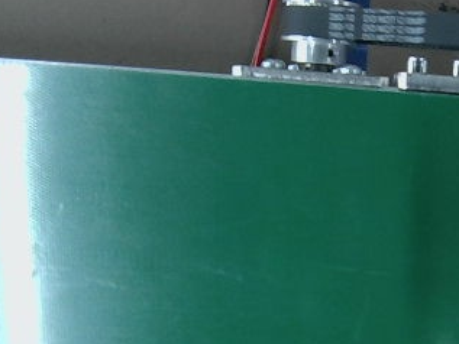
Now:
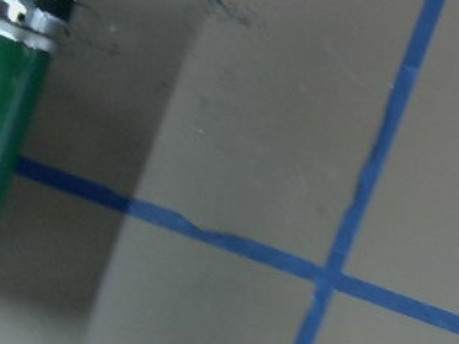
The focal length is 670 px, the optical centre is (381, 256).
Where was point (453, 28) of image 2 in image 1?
out of view
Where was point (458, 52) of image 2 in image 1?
out of view
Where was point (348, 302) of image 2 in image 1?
out of view
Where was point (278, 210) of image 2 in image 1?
out of view
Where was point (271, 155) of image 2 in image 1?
out of view
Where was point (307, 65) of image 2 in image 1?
out of view
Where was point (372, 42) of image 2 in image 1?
out of view
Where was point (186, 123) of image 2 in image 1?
out of view
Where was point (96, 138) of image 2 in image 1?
out of view
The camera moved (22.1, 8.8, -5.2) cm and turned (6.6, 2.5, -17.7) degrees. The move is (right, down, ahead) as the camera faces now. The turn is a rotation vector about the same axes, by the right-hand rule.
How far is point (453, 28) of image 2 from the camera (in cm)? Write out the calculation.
Same point in image 1: out of view, so can't triangulate
Depth ≈ 34.5 cm
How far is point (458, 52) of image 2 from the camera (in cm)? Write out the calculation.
Same point in image 1: out of view, so can't triangulate
Depth ≈ 34.7 cm
